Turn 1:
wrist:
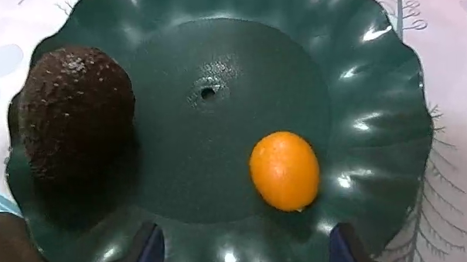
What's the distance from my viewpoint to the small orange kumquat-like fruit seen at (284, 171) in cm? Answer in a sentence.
I'd estimate 15.7cm.
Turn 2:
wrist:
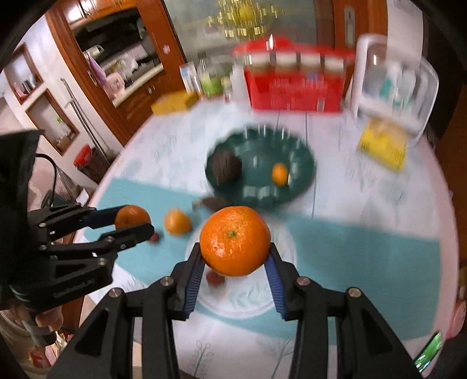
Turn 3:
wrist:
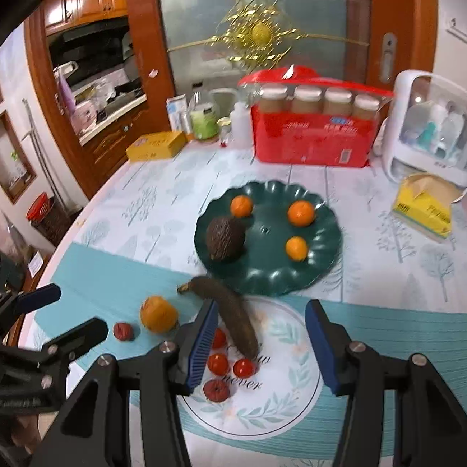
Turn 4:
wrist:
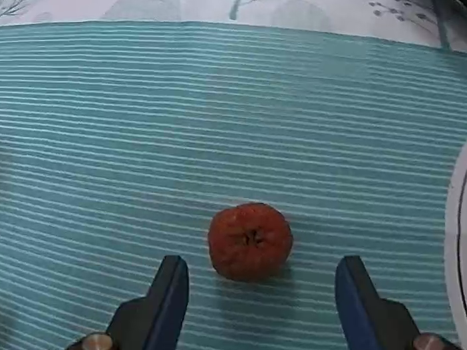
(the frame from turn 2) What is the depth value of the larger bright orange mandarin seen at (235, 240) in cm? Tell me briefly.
Looks like 10.1cm.
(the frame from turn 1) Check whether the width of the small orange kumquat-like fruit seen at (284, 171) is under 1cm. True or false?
False.
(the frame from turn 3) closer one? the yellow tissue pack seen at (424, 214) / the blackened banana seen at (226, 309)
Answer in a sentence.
The blackened banana is closer to the camera.
